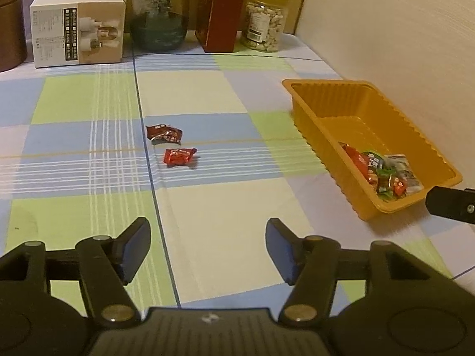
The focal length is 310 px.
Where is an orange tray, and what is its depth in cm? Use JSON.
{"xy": [332, 112], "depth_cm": 53.4}
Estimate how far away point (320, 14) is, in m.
0.722
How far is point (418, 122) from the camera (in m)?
0.484
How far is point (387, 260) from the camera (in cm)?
8.1
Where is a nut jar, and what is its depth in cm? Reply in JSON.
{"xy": [267, 5], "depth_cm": 64.4}
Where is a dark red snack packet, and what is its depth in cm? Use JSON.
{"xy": [179, 156], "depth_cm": 40.1}
